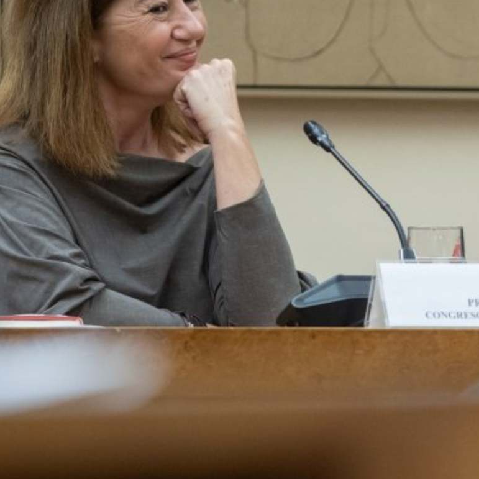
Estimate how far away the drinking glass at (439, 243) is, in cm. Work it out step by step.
Edges: (408, 241), (464, 241)
Real span ≈ 6.1 cm
Span in pixels = 464 - 408 = 56 px
Focal length ≈ 4960 px
Depth = focal length * real span / span in pixels = 4960 * 6.1 / 56 = 540.3 cm
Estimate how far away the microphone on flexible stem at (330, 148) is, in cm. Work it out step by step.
Edges: (308, 120), (416, 256)
Real span ≈ 19.6 cm
Span in pixels = sqrt((416 - 308)^2 + (256 - 120)^2) = 174 px
Depth = focal length * real span / span in pixels = 4960 * 19.6 / 174 = 558.7 cm
